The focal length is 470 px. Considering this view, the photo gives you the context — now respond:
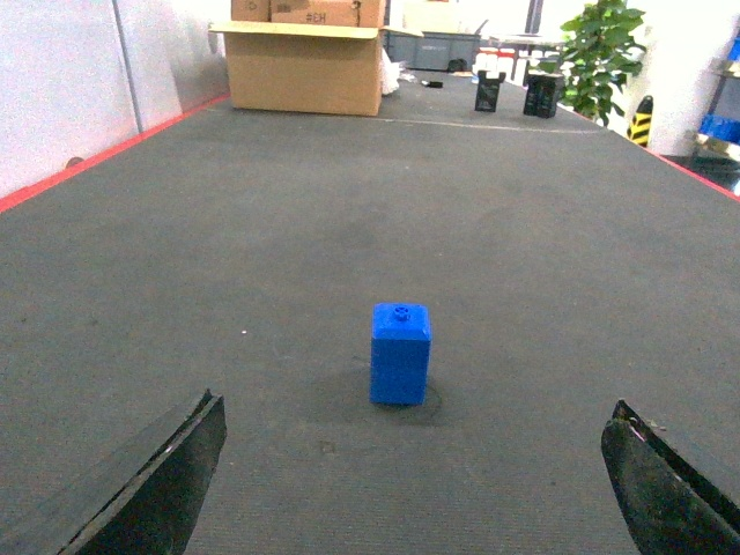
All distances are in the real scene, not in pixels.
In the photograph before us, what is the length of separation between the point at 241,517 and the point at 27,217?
2.052 ft

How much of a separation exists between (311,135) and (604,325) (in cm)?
92.0

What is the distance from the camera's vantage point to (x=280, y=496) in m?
0.309

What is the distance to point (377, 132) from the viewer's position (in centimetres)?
125.9

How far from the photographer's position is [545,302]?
0.537 m

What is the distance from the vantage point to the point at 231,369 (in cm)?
41.3

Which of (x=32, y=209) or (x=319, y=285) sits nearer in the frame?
(x=319, y=285)

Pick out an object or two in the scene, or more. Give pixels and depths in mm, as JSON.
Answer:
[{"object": "small bright-blue rectangular block", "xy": [399, 353], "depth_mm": 356}, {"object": "dark grey carpeted floor", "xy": [347, 209], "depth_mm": 761}]

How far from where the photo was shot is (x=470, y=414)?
0.377m

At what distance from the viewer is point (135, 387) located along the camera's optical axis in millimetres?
388

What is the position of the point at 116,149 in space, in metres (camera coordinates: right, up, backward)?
(-0.566, 0.303, -1.006)

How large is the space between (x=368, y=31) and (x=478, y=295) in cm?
103.4

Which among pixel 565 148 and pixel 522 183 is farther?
pixel 565 148

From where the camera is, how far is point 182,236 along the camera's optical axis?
64.6 centimetres

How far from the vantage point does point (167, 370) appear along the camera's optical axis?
16.07 inches

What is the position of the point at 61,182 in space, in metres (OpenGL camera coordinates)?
(-0.555, 0.189, -0.817)

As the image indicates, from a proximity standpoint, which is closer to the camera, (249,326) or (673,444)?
(673,444)

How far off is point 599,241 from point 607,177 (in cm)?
37.2
